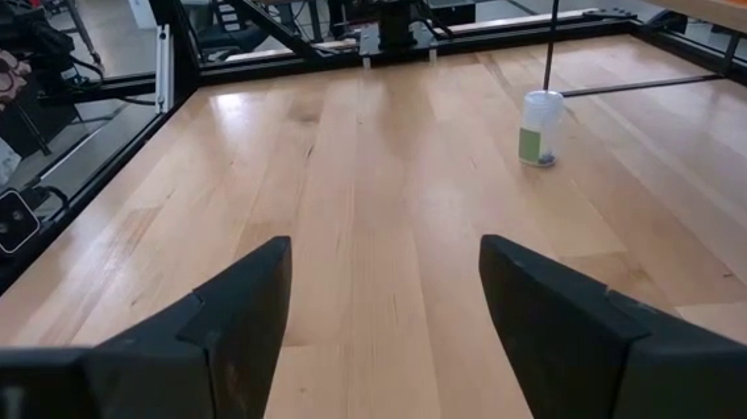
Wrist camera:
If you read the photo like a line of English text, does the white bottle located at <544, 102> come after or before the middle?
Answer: After.
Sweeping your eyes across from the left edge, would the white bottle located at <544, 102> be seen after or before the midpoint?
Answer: After.
